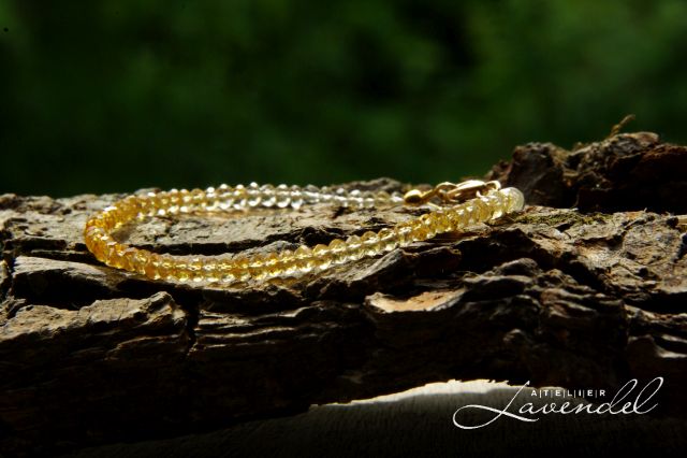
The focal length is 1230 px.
The gold clasp @ column 451, row 191 lies at roughly 21.1 cm from the camera.
Relative to the camera, the surface at column 482, row 349 sits at a depth of 15.7 cm.
Looking through the camera, the surface at column 554, row 341 is about 15.2 cm away.
The image puts the surface at column 212, row 40 at a depth of 27.2 cm.
The distance between the lens and the surface at column 100, row 310 is 16.6 cm.
